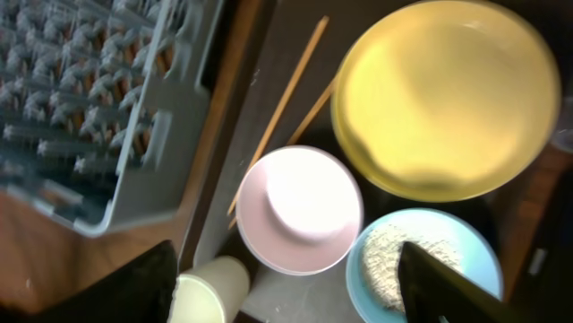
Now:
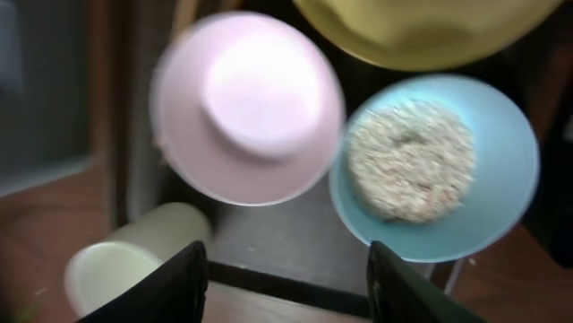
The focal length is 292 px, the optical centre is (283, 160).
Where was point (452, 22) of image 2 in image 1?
[447, 173]
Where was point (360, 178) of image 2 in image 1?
[369, 269]
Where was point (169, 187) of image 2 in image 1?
[227, 245]
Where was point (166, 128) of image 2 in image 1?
[241, 206]
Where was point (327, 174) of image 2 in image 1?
[345, 261]
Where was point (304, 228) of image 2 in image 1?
[322, 300]
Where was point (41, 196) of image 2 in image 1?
[135, 231]
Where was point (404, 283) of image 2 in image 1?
on the gripper
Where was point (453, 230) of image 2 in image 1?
out of view
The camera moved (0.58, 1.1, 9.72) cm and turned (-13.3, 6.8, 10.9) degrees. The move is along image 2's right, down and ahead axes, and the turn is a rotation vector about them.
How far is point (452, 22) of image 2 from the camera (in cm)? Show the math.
Match in image 1: (447, 173)
Lens distortion: small
Corrected for the turn = (447, 173) rotated by (13.3, -6.8, -10.9) degrees = (401, 79)
Parallax in y = 79 - 22 = 57 px
Pixels from centre = 79 - 160 = -81 px
Depth = (focal length * move down - pixels from centre * move ahead) / parallax = (292 * 1.1 - (-81) * 9.72) / 57 = (321.2 - (-787.32)) / 57 = 1108.52 / 57 = 19.4 cm
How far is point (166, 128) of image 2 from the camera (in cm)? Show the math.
Match in image 1: (241, 206)
Lens distortion: small
Corrected for the turn = (241, 206) rotated by (13.3, -6.8, -10.9) degrees = (209, 149)
Parallax in x = 209 - 166 = 43 px
Pixels from centre = 209 - 283 = -74 px
Depth = (focal length * move right - pixels from centre * move ahead) / parallax = (292 * 0.58 - (-74) * 9.72) / 43 = (169.36 - (-719.28)) / 43 = 888.64 / 43 = 20.7 cm
